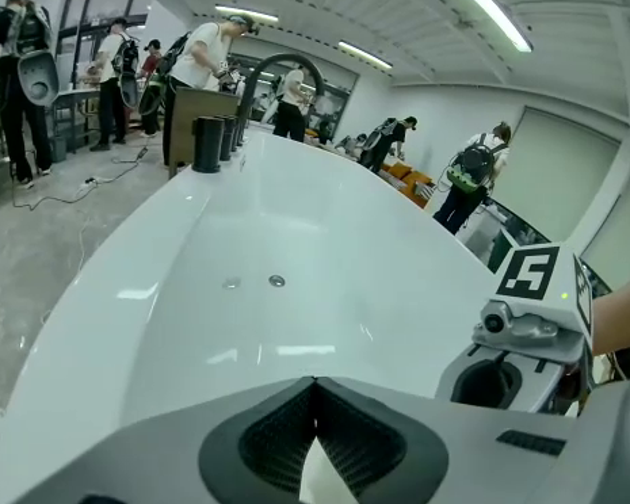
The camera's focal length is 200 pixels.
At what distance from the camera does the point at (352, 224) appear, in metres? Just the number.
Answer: 1.073
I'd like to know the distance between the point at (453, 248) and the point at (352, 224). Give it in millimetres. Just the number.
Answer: 569
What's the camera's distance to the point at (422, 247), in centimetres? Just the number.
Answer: 67.0
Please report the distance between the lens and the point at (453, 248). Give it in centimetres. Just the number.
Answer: 56.7
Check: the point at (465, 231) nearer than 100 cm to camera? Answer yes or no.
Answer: no
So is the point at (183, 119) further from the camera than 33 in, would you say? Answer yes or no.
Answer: yes
